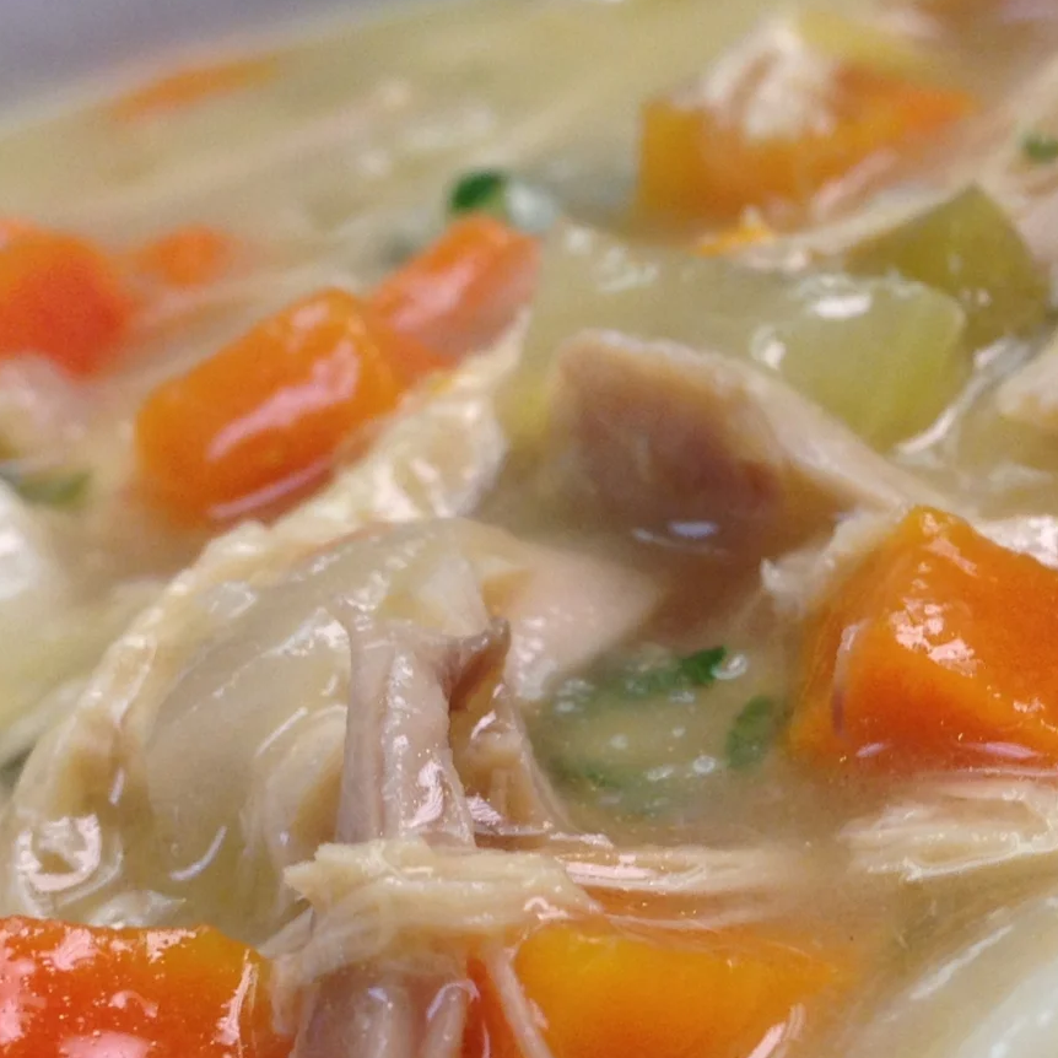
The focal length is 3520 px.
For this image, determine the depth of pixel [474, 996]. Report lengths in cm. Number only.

11.2

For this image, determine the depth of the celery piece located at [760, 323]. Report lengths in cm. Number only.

14.2

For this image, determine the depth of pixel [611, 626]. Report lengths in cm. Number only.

13.6

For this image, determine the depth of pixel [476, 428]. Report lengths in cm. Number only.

14.6

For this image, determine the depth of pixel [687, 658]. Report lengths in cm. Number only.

13.4

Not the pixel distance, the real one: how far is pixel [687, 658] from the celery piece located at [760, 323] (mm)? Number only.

16

